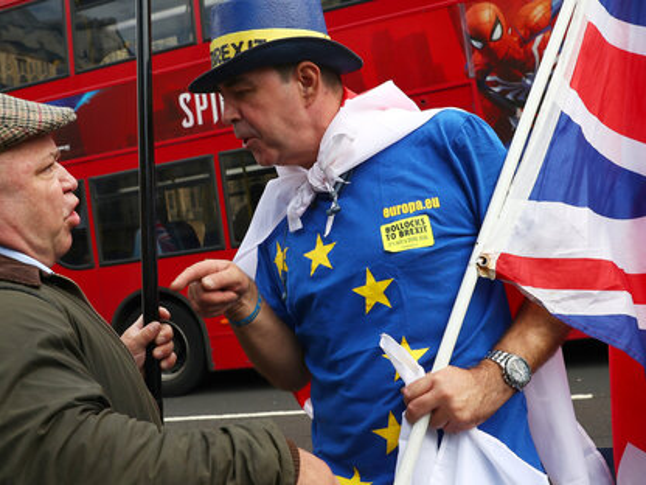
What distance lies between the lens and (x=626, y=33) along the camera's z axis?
6.21ft

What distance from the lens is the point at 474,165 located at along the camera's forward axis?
5.92 feet

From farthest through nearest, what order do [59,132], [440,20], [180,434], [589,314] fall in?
[59,132], [440,20], [589,314], [180,434]

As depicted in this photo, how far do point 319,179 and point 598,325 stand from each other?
695 mm

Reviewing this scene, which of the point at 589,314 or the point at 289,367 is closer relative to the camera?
the point at 589,314

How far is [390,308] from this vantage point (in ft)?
5.82

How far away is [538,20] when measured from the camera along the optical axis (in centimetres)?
674

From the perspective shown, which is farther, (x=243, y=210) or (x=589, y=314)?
(x=243, y=210)

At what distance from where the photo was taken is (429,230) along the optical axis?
1771 mm

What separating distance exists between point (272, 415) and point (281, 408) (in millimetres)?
347

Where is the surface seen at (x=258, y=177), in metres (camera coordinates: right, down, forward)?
(-0.63, -0.63, 7.84)

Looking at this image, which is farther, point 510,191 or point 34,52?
point 34,52

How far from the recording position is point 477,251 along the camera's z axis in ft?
5.63

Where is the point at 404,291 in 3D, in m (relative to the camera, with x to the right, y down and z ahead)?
(0.18, 0.11, 1.77)

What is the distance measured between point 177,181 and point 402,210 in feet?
21.6

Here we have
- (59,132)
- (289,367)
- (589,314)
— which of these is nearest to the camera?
(589,314)

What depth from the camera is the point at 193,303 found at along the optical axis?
186 centimetres

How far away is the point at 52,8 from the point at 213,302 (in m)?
7.74

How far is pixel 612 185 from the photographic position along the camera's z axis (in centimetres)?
185

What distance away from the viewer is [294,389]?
214 centimetres

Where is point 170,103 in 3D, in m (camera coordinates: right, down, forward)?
(-1.54, -1.40, 8.10)

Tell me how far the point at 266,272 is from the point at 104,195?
22.2ft

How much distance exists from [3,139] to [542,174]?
112cm
